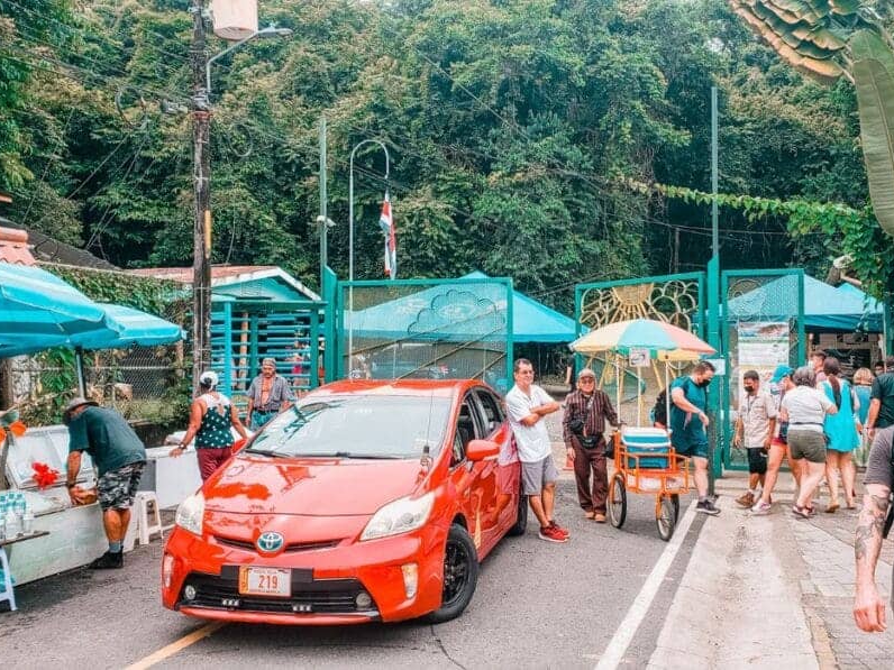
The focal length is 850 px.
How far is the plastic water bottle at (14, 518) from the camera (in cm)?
631.6
